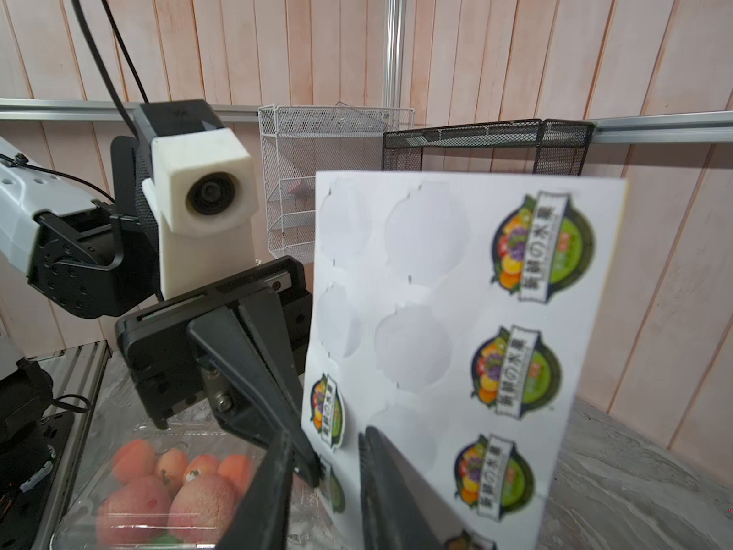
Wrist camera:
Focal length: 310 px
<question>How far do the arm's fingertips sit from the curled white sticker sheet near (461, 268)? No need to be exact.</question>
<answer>6 cm</answer>
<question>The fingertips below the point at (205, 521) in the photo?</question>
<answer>no</answer>
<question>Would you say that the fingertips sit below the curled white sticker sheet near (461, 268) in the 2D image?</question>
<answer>yes</answer>
